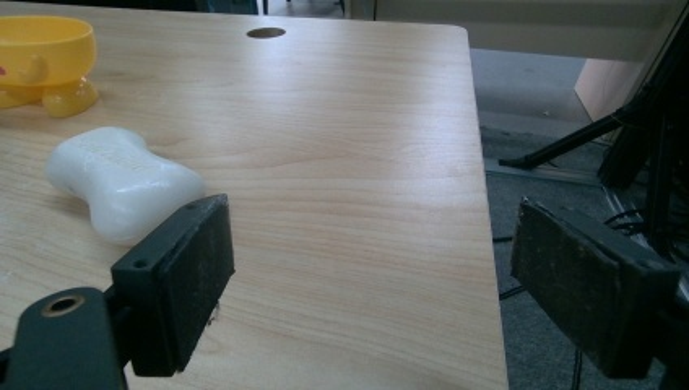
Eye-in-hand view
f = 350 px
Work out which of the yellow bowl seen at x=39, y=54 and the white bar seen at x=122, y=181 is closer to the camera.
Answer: The white bar
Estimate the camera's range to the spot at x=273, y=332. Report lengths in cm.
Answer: 13.4 cm
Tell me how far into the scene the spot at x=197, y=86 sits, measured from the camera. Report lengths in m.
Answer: 0.316 m
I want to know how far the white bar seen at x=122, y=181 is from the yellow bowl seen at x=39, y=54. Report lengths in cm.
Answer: 16.3 cm
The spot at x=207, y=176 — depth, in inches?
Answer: 8.3 in
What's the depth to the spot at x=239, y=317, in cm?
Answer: 13.9 cm
